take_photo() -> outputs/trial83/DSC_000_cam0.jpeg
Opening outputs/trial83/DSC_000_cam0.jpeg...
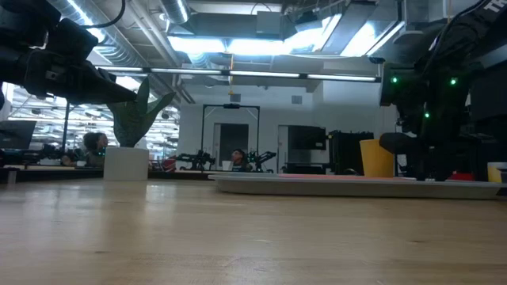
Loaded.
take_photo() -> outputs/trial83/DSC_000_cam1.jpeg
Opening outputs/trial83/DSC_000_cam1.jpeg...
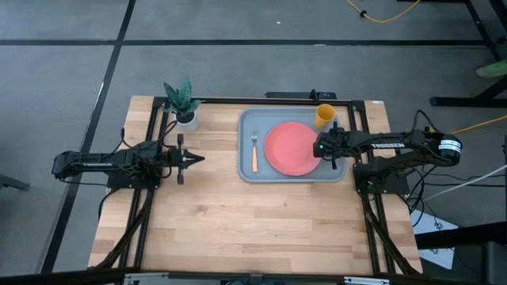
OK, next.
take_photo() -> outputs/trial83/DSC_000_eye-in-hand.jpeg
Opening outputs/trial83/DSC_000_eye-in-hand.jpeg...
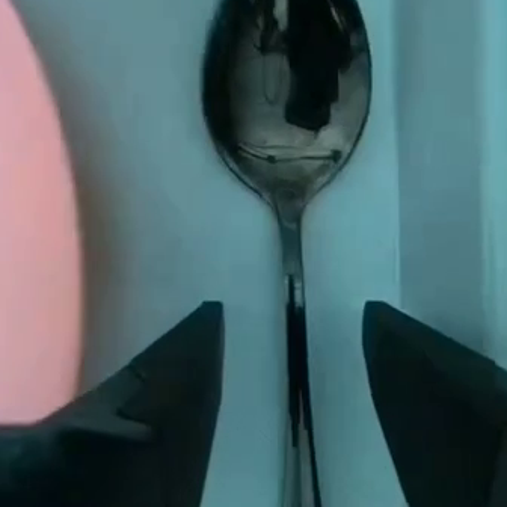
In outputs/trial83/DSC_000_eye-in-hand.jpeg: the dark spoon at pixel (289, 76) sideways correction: 0.2 cm left
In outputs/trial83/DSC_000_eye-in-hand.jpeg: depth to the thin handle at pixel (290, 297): 11.4 cm
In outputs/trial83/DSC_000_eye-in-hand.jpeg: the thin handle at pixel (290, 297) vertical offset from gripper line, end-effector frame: 0.4 cm up
